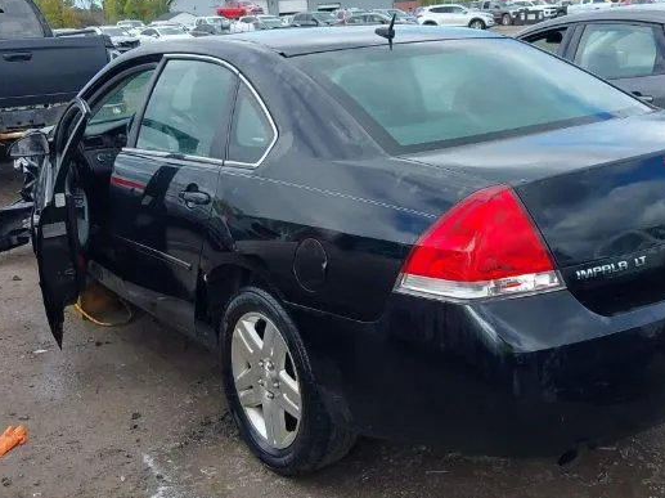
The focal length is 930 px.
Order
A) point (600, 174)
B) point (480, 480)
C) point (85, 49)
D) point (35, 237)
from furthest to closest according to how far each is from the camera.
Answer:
point (85, 49), point (35, 237), point (480, 480), point (600, 174)

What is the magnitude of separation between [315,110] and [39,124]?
568 centimetres

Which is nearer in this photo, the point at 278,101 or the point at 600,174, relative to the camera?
the point at 600,174

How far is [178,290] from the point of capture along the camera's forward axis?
156 inches

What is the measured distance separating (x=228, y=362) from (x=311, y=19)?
131ft

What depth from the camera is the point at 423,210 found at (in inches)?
106

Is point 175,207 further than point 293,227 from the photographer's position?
Yes

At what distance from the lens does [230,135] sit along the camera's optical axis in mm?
3620

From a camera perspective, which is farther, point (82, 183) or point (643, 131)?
point (82, 183)

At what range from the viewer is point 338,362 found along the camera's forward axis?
116 inches

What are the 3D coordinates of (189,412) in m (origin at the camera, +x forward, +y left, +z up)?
(4.15, 0.63, -0.72)

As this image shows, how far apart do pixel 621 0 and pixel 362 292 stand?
6202 centimetres

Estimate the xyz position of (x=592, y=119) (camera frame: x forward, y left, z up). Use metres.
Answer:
(3.44, -0.98, 0.49)

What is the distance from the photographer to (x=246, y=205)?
3.34 m

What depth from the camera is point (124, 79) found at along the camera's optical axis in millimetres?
4577

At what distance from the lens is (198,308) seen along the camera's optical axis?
3.87 meters

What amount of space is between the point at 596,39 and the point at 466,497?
439 centimetres

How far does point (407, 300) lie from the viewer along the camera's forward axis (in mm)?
2680

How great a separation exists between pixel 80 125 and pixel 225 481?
1793mm

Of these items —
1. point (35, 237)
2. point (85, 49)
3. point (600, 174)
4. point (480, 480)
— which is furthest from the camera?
point (85, 49)

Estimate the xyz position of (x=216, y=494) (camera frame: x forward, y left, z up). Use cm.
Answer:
(344, 42, -90)

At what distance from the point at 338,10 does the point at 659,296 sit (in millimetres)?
50159

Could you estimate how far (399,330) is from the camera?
2.71 metres
